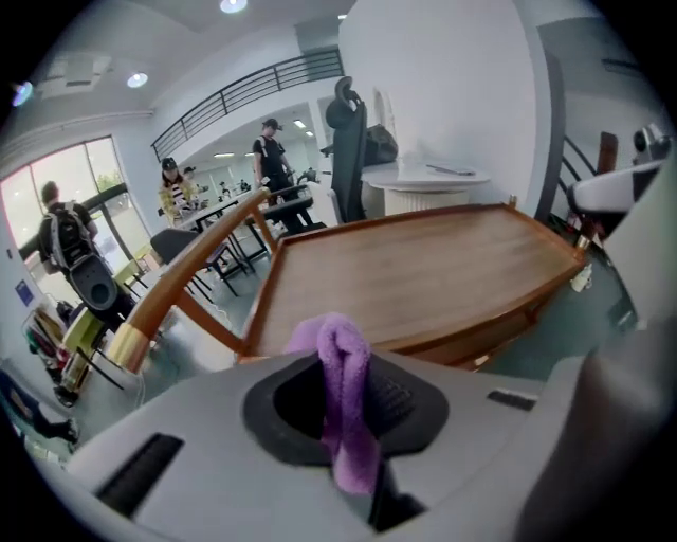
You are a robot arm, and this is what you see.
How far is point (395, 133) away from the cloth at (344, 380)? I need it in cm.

180.9 cm

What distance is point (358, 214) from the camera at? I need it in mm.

667 mm

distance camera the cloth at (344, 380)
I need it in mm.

83 mm

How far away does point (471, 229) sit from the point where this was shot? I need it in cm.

26.8 cm

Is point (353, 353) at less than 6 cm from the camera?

no

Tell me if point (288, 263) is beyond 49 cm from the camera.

no

